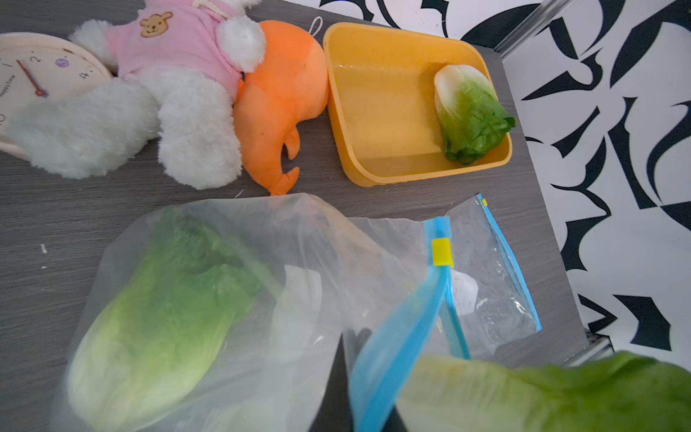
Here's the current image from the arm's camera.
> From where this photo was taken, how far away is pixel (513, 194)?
551mm
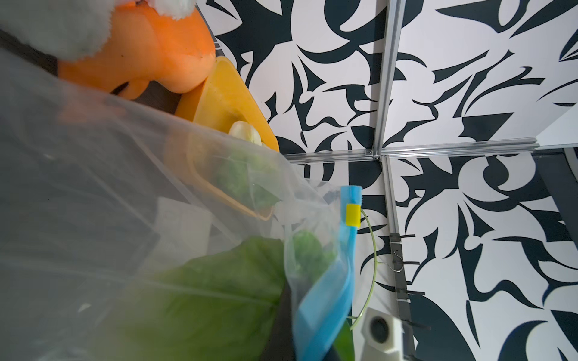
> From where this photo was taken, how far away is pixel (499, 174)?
698mm
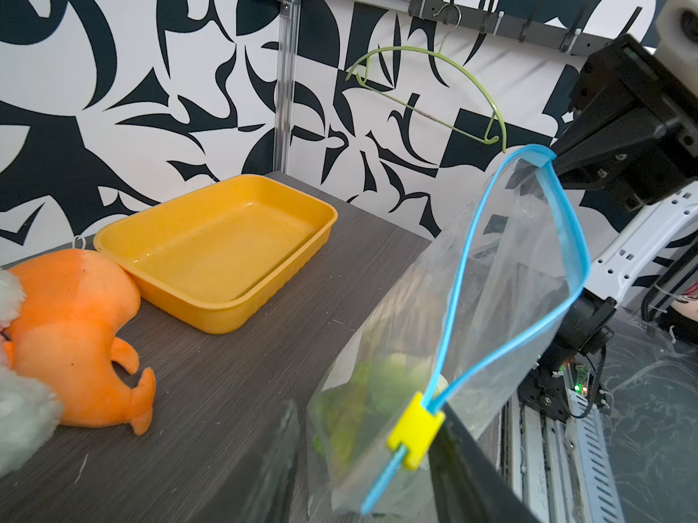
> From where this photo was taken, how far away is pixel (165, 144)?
583mm
